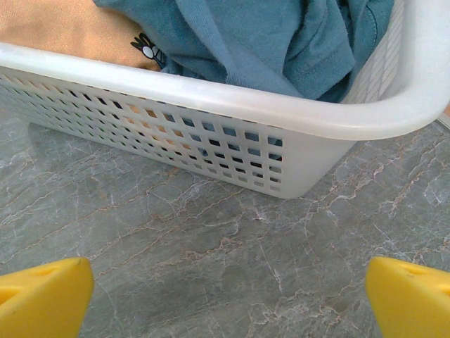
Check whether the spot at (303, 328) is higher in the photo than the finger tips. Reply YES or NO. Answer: NO.
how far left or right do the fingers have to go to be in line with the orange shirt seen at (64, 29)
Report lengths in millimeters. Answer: The off-center distance of the orange shirt seen at (64, 29) from the gripper centerline is 83mm left.
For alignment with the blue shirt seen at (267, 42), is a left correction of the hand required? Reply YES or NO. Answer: NO
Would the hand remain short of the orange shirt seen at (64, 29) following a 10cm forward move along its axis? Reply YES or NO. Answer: NO
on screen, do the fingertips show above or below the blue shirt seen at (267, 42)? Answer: In the picture, the fingertips are below the blue shirt seen at (267, 42).
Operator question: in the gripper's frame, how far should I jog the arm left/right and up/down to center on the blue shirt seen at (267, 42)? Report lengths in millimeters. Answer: The alignment correction needed for the blue shirt seen at (267, 42) in the end effector's frame is 19mm right and 68mm up.
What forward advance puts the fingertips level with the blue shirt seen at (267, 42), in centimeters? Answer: To be level with the blue shirt seen at (267, 42), the gripper must still advance 7.9cm.
